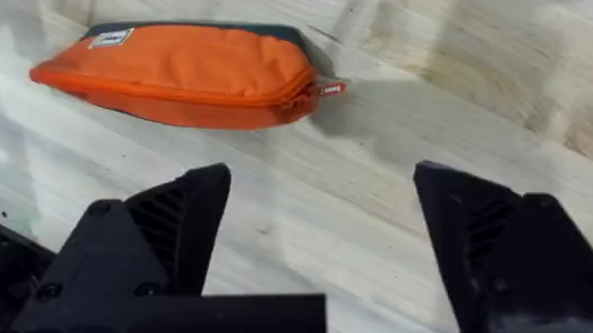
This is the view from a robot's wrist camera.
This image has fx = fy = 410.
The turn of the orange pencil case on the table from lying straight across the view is 1°.
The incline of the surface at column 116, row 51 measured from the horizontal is 64°.
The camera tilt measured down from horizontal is 63°.
